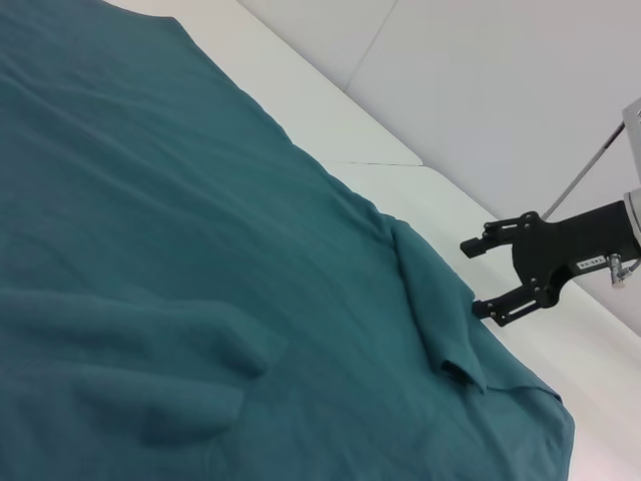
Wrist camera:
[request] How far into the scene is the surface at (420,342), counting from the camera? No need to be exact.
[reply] approximately 47 centimeters
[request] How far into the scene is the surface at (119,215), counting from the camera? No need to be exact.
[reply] approximately 40 centimeters
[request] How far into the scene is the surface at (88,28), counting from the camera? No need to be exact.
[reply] approximately 63 centimeters
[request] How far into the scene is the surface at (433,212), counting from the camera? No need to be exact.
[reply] approximately 74 centimeters
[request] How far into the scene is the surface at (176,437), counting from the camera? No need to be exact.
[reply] approximately 27 centimeters
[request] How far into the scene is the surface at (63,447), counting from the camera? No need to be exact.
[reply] approximately 24 centimeters
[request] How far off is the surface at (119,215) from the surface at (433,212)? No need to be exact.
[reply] approximately 44 centimeters
